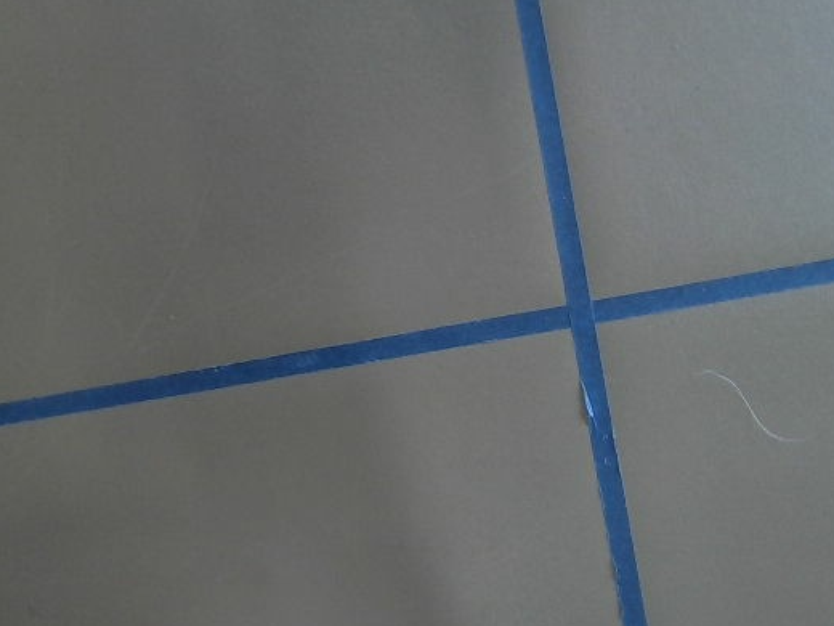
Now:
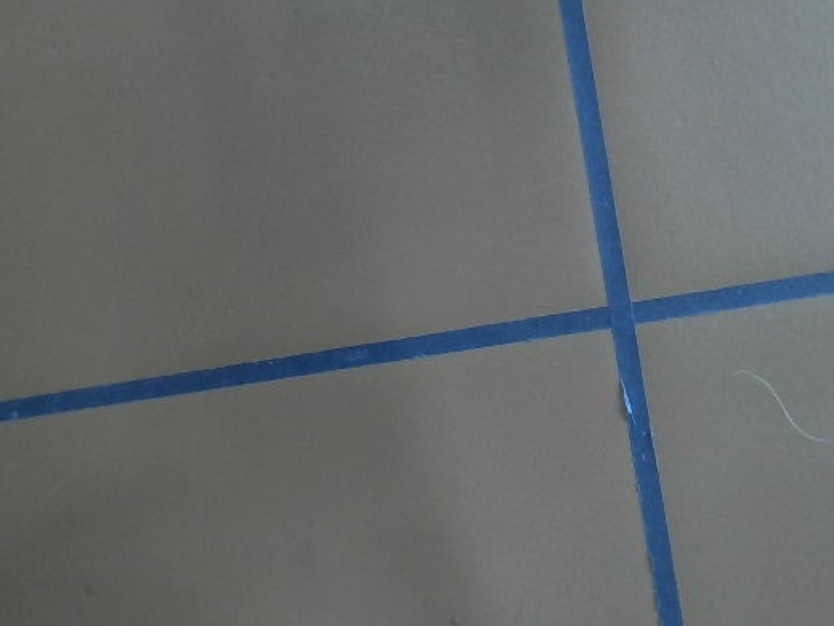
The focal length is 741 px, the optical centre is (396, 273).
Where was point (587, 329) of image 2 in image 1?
[547, 330]
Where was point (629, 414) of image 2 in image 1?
[591, 418]
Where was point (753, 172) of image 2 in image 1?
[716, 162]
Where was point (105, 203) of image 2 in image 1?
[36, 204]
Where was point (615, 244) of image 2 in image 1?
[574, 240]
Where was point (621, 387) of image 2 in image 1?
[582, 389]
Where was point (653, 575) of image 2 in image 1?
[617, 583]
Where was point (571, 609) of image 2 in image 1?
[533, 619]
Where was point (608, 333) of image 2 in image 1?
[568, 333]
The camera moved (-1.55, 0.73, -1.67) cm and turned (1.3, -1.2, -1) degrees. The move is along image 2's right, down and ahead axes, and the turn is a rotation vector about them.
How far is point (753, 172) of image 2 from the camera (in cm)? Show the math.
Same point in image 1: (716, 162)
Lens distortion: small
Without the rotation = (716, 162) rotated by (-1.3, 1.2, 1) degrees = (735, 184)
Shift in x = 735 - 753 = -18 px
Pixels from centre = 735 - 396 = 339 px
Depth = (focal length · move right - pixels from centre · move ahead) / shift = (741 · (-1.55) - 339 · (-1.67)) / (-18) = (-1148.55 - (-566.13)) / (-18) = -582.42 / (-18) = 32.4 cm
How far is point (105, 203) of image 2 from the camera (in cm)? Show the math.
Same point in image 1: (36, 204)
Lens distortion: small
Without the rotation = (36, 204) rotated by (-1.3, 1.2, 1) degrees = (57, 215)
Shift in x = 57 - 105 = -48 px
Pixels from centre = 57 - 396 = -339 px
Depth = (focal length · move right - pixels from centre · move ahead) / shift = (741 · (-1.55) - (-339) · (-1.67)) / (-48) = (-1148.55 - 566.13) / (-48) = -1714.68 / (-48) = 35.7 cm
